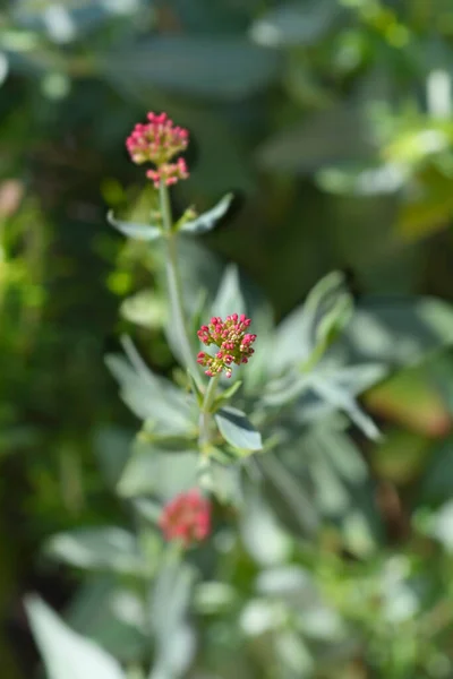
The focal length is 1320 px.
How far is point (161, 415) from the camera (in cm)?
64.0
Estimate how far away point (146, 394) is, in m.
0.649
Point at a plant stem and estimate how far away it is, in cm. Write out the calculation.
Position in the image: (176, 286)
Edges: (162, 182), (198, 384)
Size in pixels = sqrt((198 - 162)^2 + (384 - 182)^2) = 205 px
Actual size ≈ 9.5 cm
Depth = focal length * actual size / size in pixels = 1320 * 9.5 / 205 = 61.2 cm
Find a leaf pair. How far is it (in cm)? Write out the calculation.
Position in the image: (181, 228)
Edges: (120, 232), (225, 213)
Size in pixels = sqrt((225 - 120)^2 + (232 - 213)^2) = 107 px
Actual size ≈ 4.9 cm
Depth = focal length * actual size / size in pixels = 1320 * 4.9 / 107 = 60.4 cm
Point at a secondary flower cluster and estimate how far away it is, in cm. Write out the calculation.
Position in the image: (159, 148)
Edges: (147, 114), (174, 182)
Size in pixels = sqrt((174 - 147)^2 + (182 - 114)^2) = 73 px
Actual size ≈ 3.3 cm
Depth = focal length * actual size / size in pixels = 1320 * 3.3 / 73 = 59.7 cm
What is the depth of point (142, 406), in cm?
64.4
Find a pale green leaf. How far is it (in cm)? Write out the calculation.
Position in the image: (208, 217)
Edges: (184, 232), (232, 198)
Size in pixels = sqrt((232 - 184)^2 + (232 - 198)^2) = 59 px
Actual size ≈ 2.7 cm
Depth = focal length * actual size / size in pixels = 1320 * 2.7 / 59 = 60.4 cm
